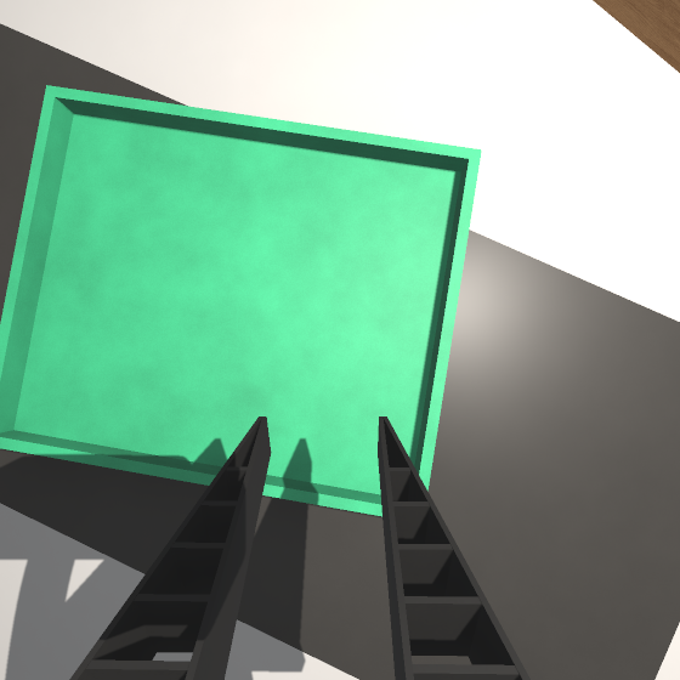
[request] Gripper needs to face the spot at pixel 542,101. What's the shift across and up/down? In millimeters, please. Reply in plain English.
[reply] Correction is 132 mm right and 109 mm up.
[request] The gripper should point straight at the tray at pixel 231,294. How far must it move in each in-plane direction? In millimeters, please. Reply in plain English.
[reply] Just 65 mm left and 3 mm up.
[request] Looking at the image, how far left or right of the fingertips is the spot at pixel 219,108? In millimeters, please. Reply in plain English.
[reply] It's 76 mm left.
[request] I'd like the distance from the camera to the tray. In millimeters, please. Reply in plain English.
[reply] Close to 269 mm.
[request] What depth does the camera see the spot at pixel 0,532 at? In millimeters, please. Reply in plain English.
[reply] Estimated at 271 mm.
[request] how much to move the arm left or right and up or down so it lines up with the spot at pixel 0,532
In millimeters, please. Reply in plain English.
[reply] 211 mm left and 130 mm down, roughly.
